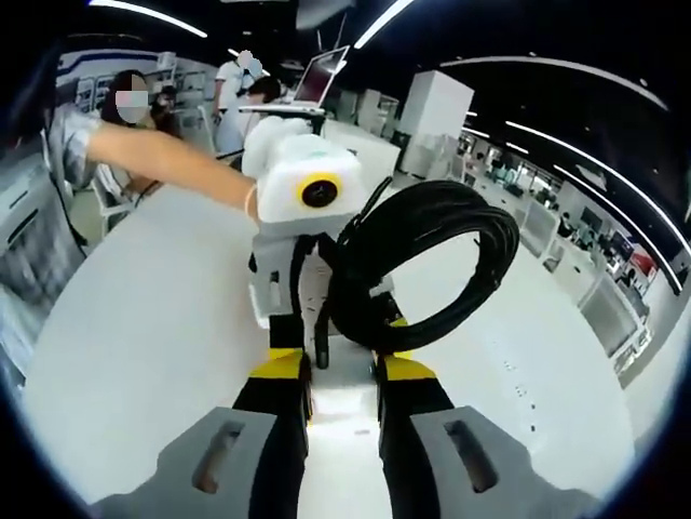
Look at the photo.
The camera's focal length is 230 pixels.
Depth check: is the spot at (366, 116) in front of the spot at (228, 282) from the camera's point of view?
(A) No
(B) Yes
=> (A)
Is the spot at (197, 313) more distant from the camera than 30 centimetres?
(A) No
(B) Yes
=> (A)
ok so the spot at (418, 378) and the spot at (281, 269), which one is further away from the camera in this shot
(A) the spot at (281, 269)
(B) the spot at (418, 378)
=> (A)
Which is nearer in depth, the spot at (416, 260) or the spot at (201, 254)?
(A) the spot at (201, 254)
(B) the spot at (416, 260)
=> (A)
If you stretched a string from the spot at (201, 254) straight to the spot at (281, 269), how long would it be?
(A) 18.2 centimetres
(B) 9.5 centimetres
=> (A)
